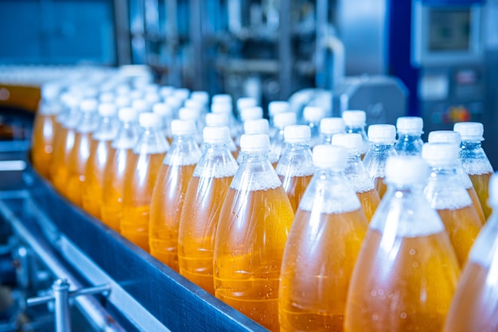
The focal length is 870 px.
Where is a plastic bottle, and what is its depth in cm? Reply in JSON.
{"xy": [252, 236], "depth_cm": 89.5}
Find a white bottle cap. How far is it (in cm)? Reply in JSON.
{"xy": [406, 170], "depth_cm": 72.6}
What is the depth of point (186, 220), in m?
0.98
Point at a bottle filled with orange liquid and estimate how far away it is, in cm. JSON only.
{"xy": [205, 207], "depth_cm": 96.7}
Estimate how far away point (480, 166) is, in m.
0.90
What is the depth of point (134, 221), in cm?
114.5
